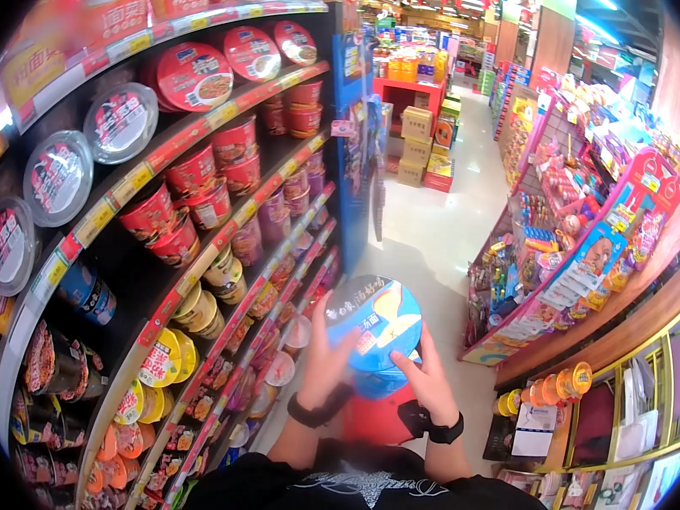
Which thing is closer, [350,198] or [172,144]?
[172,144]

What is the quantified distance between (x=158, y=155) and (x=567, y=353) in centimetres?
150.7

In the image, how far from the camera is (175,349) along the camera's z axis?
0.473 meters

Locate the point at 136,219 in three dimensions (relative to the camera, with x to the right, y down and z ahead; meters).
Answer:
(-0.378, -0.063, 0.371)

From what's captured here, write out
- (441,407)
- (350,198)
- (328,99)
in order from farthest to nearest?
(350,198)
(328,99)
(441,407)

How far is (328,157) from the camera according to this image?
101.1 centimetres

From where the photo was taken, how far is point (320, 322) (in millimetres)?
342

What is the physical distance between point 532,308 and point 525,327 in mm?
117

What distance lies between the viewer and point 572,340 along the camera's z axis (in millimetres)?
733

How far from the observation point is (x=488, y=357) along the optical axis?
4.109 feet

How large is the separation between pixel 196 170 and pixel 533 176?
1441 mm

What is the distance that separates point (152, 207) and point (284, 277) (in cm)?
71.6

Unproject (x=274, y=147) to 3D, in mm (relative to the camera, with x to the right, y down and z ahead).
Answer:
(-259, -422, 943)

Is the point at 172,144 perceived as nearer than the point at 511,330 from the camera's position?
Yes

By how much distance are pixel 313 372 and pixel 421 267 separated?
1.623 meters

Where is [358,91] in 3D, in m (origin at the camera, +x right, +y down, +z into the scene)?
(0.066, -0.635, 0.868)

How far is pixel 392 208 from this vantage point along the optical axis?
215.9 centimetres

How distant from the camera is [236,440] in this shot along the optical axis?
2.954 ft

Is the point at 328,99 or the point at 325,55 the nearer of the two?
the point at 325,55

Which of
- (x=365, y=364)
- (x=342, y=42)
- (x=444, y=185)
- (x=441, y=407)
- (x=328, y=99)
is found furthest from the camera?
(x=444, y=185)

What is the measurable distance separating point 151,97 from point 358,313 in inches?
19.69

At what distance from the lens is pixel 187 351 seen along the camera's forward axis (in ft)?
1.822

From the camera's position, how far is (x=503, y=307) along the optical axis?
1.017 meters
